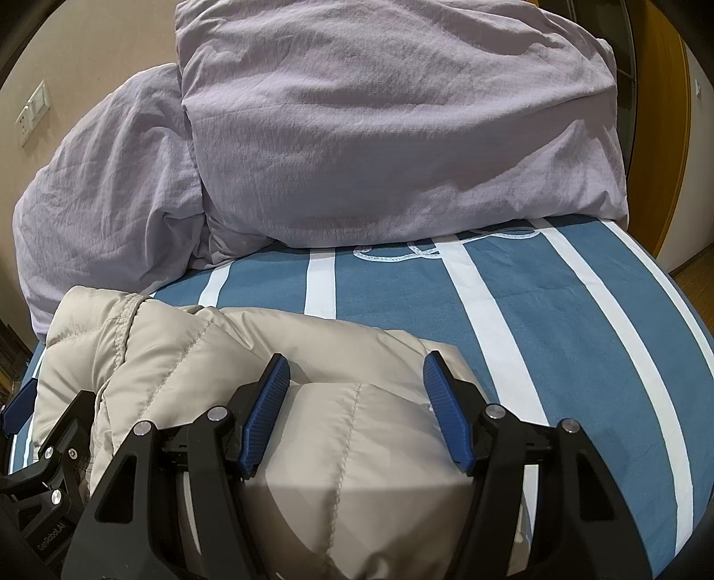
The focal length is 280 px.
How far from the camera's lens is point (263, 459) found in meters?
0.069

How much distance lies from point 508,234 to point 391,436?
0.258 meters

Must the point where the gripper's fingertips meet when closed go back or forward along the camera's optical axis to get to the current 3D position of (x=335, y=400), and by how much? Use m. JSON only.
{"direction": "back", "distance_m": 0.033}

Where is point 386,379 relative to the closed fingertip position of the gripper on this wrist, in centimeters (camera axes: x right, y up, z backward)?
(1.2, -0.2, 1.5)

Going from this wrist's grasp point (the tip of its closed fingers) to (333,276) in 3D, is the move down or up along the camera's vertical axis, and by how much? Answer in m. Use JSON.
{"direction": "up", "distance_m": 0.049}

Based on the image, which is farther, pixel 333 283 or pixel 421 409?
pixel 333 283

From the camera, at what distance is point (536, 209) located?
0.245m

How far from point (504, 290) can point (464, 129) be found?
0.146 m

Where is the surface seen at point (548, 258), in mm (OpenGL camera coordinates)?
(192, 31, -225)

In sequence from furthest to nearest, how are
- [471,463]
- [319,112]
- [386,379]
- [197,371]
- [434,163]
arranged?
1. [434,163]
2. [319,112]
3. [386,379]
4. [197,371]
5. [471,463]

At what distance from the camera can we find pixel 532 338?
0.562 feet

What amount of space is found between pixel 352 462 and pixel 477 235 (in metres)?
0.258

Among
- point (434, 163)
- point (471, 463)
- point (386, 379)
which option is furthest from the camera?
point (434, 163)

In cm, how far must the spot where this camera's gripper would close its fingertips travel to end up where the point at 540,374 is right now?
12.8

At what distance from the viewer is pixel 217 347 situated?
0.340 feet

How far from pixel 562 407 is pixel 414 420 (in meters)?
0.122

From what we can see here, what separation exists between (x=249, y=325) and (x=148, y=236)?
0.854 feet

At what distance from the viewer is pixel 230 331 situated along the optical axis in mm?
119

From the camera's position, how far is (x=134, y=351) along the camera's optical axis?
0.089 meters

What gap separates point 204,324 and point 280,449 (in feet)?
0.224

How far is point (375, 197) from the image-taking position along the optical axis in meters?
0.243

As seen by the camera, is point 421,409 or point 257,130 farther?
point 257,130

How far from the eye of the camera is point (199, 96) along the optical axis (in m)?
0.203

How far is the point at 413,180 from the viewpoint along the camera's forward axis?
0.231 m

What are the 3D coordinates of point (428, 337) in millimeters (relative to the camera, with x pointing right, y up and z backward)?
(52, -34, -193)

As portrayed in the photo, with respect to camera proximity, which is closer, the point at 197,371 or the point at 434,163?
the point at 197,371

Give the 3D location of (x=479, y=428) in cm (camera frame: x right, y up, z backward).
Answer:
(3.6, -4.1, -6.8)
